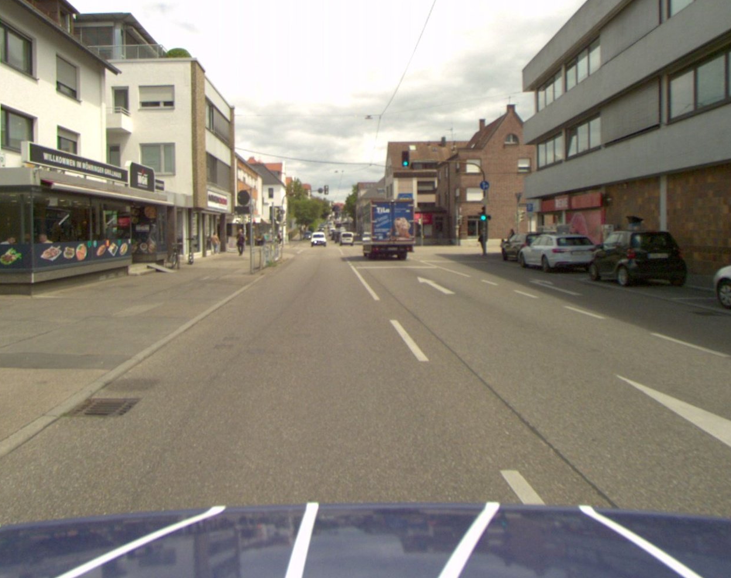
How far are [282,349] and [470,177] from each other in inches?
2001

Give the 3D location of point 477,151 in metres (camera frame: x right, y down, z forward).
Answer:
(11.24, -14.28, 55.40)

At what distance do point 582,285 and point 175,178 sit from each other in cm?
2053

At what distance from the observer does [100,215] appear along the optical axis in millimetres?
18233

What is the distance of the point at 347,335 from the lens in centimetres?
888

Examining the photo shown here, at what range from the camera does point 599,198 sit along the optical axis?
25.5 metres

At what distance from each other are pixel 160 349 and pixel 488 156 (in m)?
52.5

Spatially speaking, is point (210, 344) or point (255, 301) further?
point (255, 301)

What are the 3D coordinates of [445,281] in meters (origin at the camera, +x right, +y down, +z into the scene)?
(2.48, -0.28, 17.94)

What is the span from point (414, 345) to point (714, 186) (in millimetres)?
14558

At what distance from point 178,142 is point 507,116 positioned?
126 feet

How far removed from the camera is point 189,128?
2720 cm

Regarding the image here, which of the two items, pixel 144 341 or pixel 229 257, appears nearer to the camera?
pixel 144 341

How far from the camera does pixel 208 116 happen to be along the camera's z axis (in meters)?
31.3

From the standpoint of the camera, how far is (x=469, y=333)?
29.6ft

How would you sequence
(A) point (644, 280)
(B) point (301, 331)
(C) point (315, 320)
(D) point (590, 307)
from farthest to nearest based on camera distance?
(A) point (644, 280), (D) point (590, 307), (C) point (315, 320), (B) point (301, 331)

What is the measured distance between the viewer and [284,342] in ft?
27.4

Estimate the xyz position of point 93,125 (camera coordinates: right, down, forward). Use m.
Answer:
(-11.68, -6.94, 21.10)

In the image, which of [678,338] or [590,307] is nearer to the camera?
[678,338]

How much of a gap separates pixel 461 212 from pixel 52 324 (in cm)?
4879

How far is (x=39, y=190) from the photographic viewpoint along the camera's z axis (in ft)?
39.4

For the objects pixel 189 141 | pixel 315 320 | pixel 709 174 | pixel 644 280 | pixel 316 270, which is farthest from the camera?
pixel 189 141

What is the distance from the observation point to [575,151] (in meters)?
30.1
